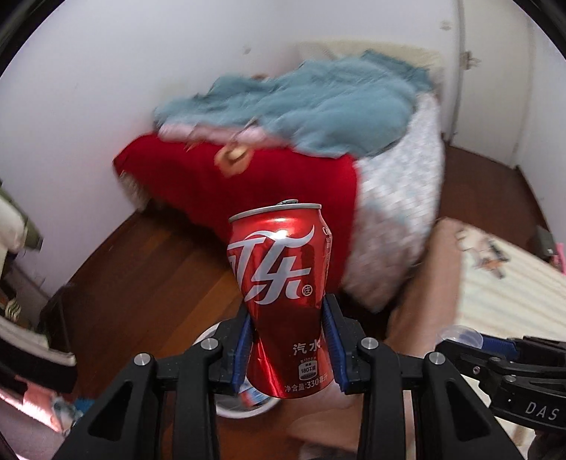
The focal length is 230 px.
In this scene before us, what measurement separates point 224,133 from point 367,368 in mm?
794

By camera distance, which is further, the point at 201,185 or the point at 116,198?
the point at 116,198

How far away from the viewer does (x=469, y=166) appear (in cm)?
146.1

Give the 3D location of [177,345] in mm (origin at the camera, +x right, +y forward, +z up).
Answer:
(-421, 748, -448)

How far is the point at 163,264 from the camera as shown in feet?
3.469

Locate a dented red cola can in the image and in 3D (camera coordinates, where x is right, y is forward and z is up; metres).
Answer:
[282,285], at (0.000, 0.097, -0.024)

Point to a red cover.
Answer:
[271,181]

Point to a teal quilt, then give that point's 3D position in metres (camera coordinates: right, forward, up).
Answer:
[323, 103], at (0.133, 0.674, 0.426)

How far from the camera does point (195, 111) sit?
3.159 ft

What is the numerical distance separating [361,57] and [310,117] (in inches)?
70.15

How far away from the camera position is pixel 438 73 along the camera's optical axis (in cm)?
136.1

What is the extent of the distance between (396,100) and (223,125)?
64.3 centimetres

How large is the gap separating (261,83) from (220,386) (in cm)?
147.9

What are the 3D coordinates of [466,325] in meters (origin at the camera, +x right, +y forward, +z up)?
(0.328, 0.284, -0.167)

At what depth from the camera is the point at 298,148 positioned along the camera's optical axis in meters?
0.584

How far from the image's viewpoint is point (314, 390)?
0.101 meters

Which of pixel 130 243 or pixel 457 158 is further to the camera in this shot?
pixel 457 158

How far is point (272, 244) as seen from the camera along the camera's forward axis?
97mm

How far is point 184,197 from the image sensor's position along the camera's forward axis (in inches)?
35.52

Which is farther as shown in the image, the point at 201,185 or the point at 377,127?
the point at 201,185
